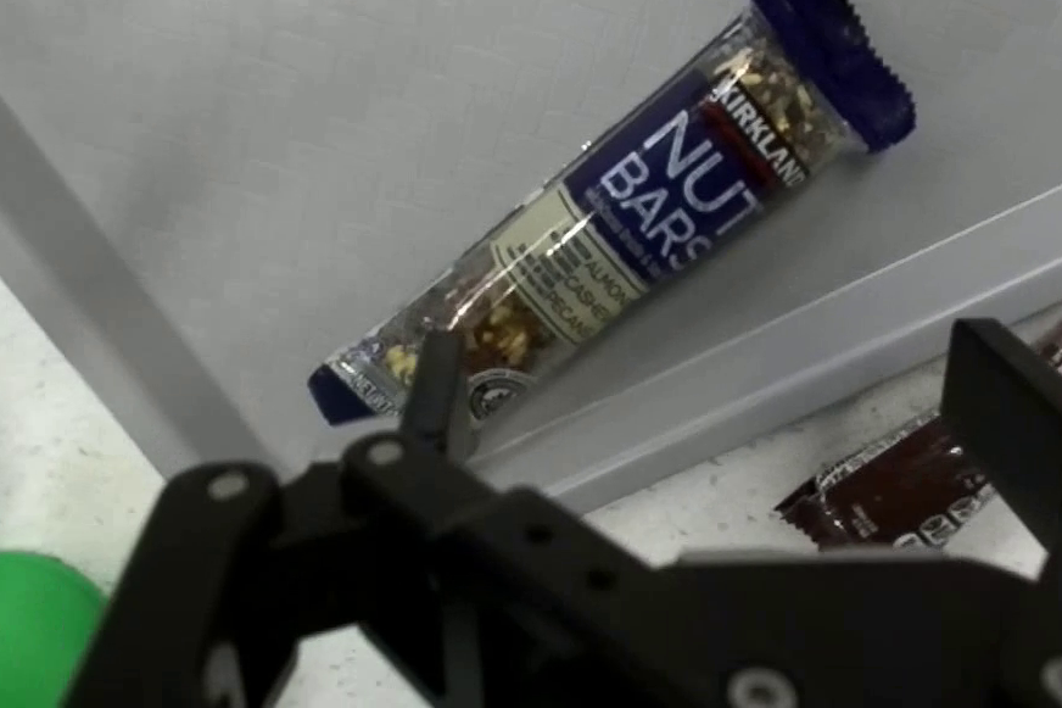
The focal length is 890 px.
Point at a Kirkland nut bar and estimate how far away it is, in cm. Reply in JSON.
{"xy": [783, 100], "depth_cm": 19.5}
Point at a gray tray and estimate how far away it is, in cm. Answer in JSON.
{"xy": [225, 54], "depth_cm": 20.9}
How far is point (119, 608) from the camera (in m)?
0.086
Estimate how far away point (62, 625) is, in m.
0.248
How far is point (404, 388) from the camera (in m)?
0.225
